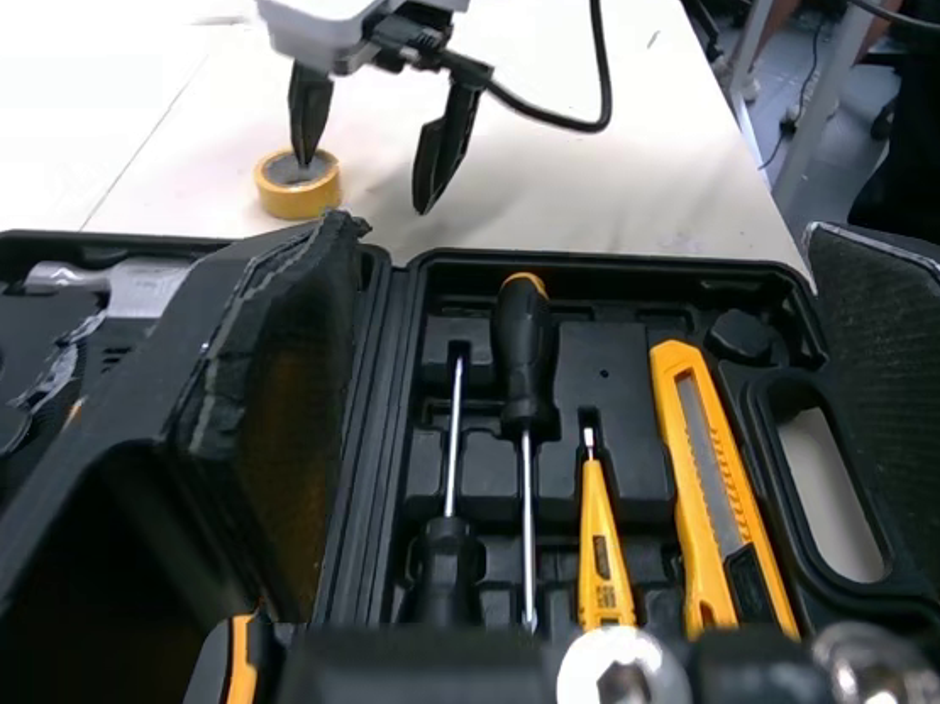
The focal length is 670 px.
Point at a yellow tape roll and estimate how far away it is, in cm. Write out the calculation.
Position in the image: (288, 197)
Edge pixels: (256, 186), (339, 183)
Span in the image = √((339 − 256)² + (186 − 183)²) = 83 px
Real span ≈ 4.5 cm
Distance = focal length × real span / span in the image = 670 × 4.5 / 83 = 36.3 cm
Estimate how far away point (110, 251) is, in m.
0.319
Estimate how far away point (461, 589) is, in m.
0.210
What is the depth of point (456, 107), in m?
0.333
